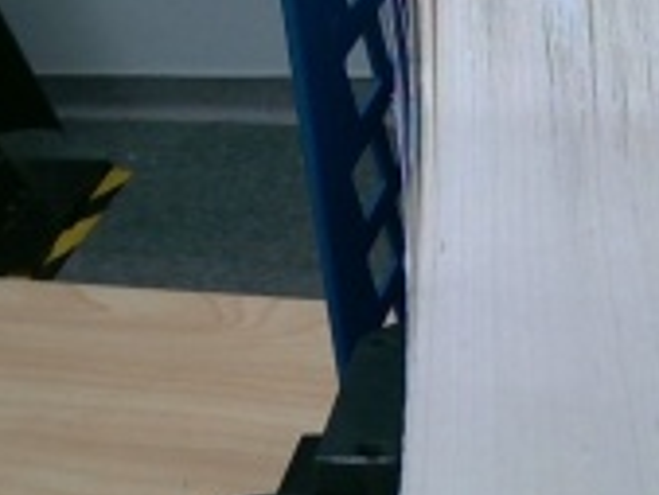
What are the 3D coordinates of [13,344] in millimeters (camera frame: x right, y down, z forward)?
(-167, 54, 490)

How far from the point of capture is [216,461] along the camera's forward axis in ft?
1.29

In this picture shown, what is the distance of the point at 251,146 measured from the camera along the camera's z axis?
1.64 meters

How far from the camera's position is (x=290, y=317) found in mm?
449

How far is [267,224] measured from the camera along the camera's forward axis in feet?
4.76

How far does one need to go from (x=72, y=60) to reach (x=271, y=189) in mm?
545

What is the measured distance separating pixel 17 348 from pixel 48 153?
1.36m

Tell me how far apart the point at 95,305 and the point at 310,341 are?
0.13 meters

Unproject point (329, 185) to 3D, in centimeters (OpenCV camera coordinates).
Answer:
(0.1, -1.1, 15.4)

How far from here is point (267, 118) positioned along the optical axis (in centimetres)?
168.7

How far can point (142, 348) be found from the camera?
18.14 inches

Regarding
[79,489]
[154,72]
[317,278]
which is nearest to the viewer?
[79,489]

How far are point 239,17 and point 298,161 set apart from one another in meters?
0.28

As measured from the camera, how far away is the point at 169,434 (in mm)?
413

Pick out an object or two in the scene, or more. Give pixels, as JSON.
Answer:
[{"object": "thick book", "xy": [598, 348]}]

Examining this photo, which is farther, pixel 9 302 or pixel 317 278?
pixel 317 278

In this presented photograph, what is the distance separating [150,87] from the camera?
177.2 cm
